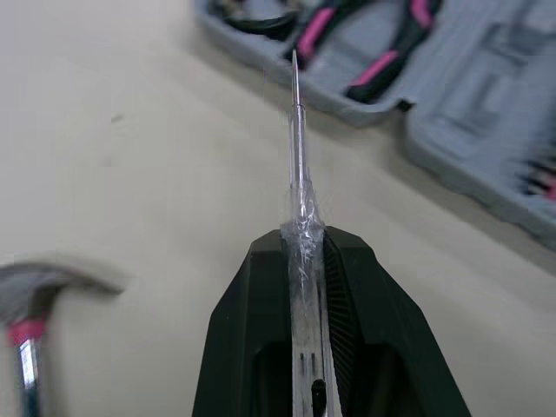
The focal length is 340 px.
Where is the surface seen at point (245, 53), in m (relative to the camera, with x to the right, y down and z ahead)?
(-0.017, -0.080, 0.175)

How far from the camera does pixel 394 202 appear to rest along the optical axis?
6.23 inches

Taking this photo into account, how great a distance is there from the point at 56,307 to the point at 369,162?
0.158m

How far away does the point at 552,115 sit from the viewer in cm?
16.1

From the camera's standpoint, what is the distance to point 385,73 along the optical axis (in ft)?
0.535

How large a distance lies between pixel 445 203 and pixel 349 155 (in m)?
0.050

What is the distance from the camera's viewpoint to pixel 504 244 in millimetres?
150

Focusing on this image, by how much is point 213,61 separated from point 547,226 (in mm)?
178

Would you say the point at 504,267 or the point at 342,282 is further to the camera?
the point at 504,267

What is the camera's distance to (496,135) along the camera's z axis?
15.9 cm

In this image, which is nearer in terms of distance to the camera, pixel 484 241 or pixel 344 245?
pixel 344 245

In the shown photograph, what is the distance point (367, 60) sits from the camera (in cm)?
17.1

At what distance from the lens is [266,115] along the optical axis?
0.176 meters

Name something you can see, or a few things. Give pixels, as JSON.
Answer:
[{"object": "slim screwdriver", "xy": [297, 131]}]

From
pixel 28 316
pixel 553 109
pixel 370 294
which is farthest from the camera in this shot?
pixel 553 109

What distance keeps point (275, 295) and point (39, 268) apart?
138 mm

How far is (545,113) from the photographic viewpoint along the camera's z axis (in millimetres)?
162

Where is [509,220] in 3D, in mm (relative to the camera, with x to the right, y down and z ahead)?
(102, 6, 148)
